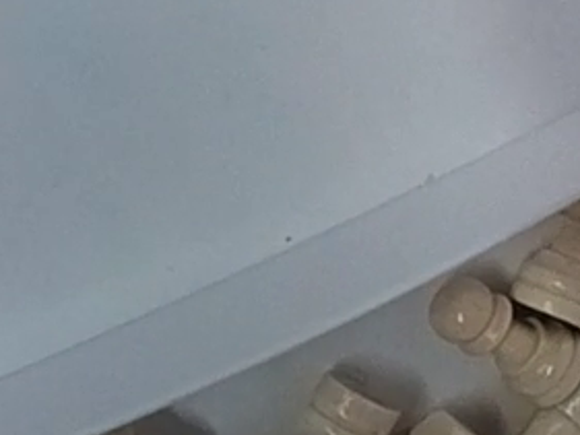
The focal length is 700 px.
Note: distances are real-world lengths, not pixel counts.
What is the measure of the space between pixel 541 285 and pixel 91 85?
7.8 centimetres

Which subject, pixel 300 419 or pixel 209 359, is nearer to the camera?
pixel 209 359

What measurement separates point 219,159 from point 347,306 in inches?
1.35

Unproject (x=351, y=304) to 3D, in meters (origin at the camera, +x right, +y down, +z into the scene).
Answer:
(0.007, 0.010, 0.084)

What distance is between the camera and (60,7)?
0.096 m

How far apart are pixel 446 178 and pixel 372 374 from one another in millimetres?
35

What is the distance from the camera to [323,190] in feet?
0.364

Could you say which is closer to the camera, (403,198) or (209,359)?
(209,359)

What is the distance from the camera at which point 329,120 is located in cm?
10.9

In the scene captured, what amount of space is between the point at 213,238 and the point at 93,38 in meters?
0.035

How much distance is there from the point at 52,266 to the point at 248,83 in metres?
0.041

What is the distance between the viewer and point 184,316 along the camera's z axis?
0.101 m

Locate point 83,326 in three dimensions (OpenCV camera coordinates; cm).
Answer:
(-3.2, 1.7, 10.5)

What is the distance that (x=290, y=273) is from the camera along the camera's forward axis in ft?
0.335

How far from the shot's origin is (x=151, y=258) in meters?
0.106

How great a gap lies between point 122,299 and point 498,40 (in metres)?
0.075

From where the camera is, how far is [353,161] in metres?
0.112

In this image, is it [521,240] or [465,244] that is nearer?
[465,244]

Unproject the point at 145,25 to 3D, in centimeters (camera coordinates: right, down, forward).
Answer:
(-2.1, -2.8, 10.0)

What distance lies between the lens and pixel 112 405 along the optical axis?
0.268 feet

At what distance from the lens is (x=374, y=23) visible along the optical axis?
108 mm
